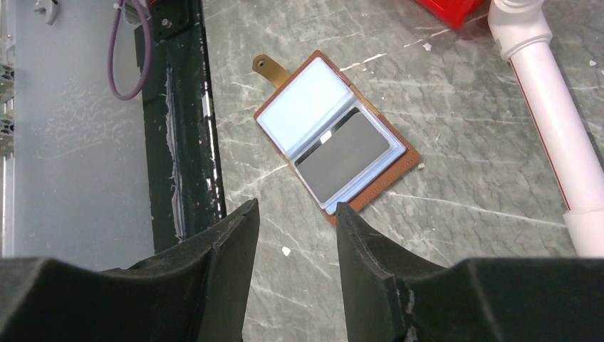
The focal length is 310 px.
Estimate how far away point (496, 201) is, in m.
0.250
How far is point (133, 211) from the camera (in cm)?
43.3
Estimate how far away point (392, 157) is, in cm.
27.9
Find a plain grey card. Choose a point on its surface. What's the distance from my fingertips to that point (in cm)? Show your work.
Where the fingertips would meet: at (295, 208), depth ≈ 14.9 cm
Plain grey card: at (357, 144), depth ≈ 29.3 cm
Forward = object depth - fingertip depth = 29.3 - 14.9 = 14.4 cm
Right of the fingertips ≈ 5.3 cm
Down from the fingertips ≈ -4.3 cm
Distance = sqrt(forward^2 + right^2 + down^2) = sqrt(14.4^2 + 5.3^2 + (-4.3)^2) = 15.9 cm
